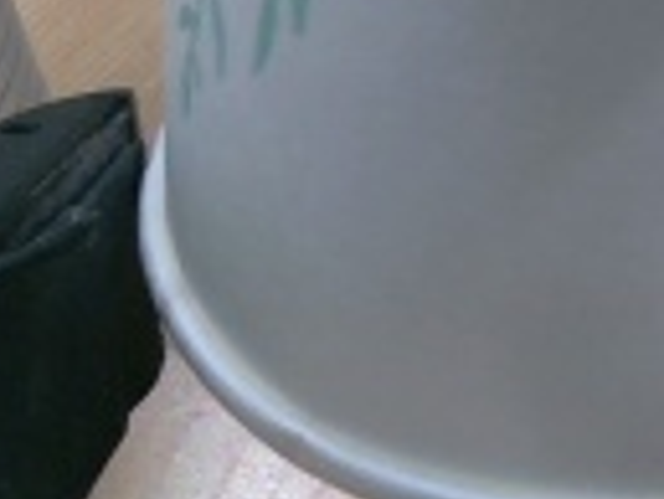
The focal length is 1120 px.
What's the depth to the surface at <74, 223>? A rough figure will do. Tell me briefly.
Seen from the camera, the surface at <74, 223> lies at a depth of 0.09 metres.
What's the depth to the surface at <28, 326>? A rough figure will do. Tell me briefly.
Seen from the camera, the surface at <28, 326> lies at a depth of 0.08 metres.
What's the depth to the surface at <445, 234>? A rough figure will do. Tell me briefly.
Seen from the camera, the surface at <445, 234> lies at a depth of 0.07 metres.
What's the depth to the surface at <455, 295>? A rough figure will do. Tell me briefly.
Seen from the camera, the surface at <455, 295> lies at a depth of 0.07 metres.
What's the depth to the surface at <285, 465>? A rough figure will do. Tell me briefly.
Seen from the camera, the surface at <285, 465> lies at a depth of 0.18 metres.
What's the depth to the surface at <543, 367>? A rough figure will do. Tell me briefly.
Seen from the camera, the surface at <543, 367> lies at a depth of 0.07 metres.
